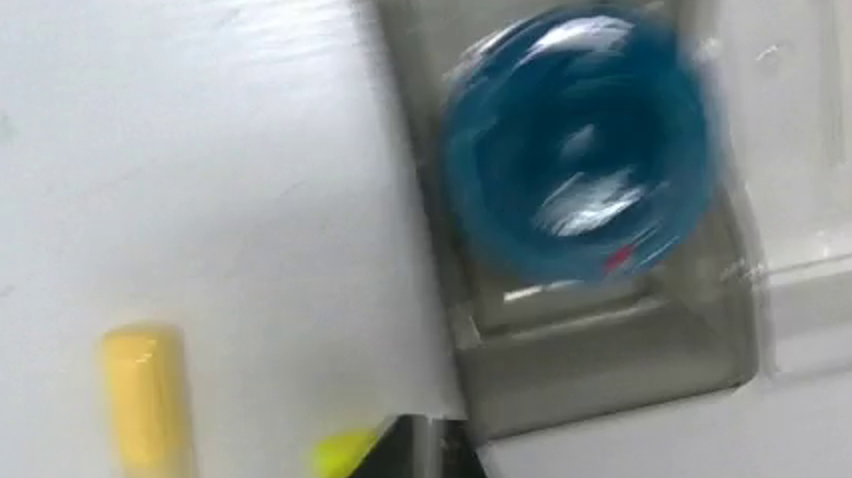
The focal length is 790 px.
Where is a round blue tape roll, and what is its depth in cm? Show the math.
Position in the image: (577, 115)
Edges: (559, 11), (593, 281)
Size in the image = √((593 − 559)² + (281 − 11)²) = 272 px
Real size ≈ 6.2 cm
Depth = focal length × real size ÷ size in the image = 790 × 6.2 ÷ 272 = 18.0 cm
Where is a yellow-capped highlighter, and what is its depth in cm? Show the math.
Position in the image: (141, 351)
Edges: (118, 448), (191, 438)
Size in the image = √((191 − 118)² + (448 − 438)²) = 74 px
Real size ≈ 2.5 cm
Depth = focal length × real size ÷ size in the image = 790 × 2.5 ÷ 74 = 26.7 cm
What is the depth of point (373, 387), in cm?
27.5
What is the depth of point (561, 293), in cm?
26.6
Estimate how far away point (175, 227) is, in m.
0.253
